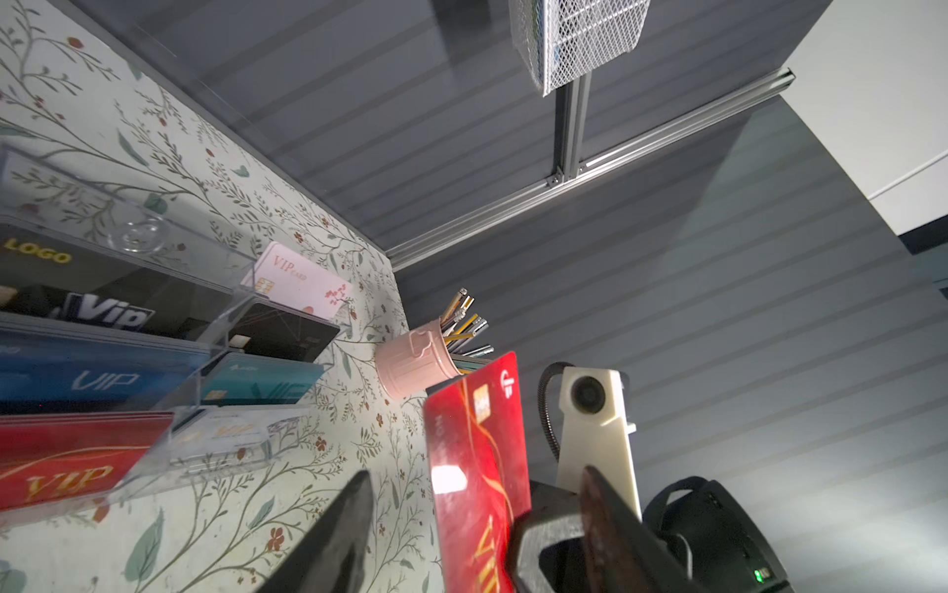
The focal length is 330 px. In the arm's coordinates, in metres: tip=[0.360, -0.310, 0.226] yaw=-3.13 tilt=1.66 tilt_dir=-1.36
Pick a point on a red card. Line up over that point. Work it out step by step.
Red card: at (477, 451)
Going straight down, the gripper lands at: (443, 501)
Error right in the image ≈ 0.002 m
Error up in the image ≈ 0.017 m
Image right, in the arm's axes = (cos(yaw), sin(yaw)) = (cos(-3.13), sin(-3.13)) = (-1.000, -0.012)
Image up, in the arm's axes = (-sin(yaw), cos(yaw)) = (0.012, -1.000)
Move = error right · image right + error up · image up = 0.002 · (-1.000, -0.012) + 0.017 · (0.012, -1.000) = (-0.002, -0.017) m
Goal = tip + move = (0.360, -0.310) + (-0.002, -0.017) = (0.358, -0.327) m
Distance to move = √((-0.002)² + (-0.017)²) = 0.017 m
Lined up to begin with (within 0.02 m)? 0.017 < 0.02, so yes
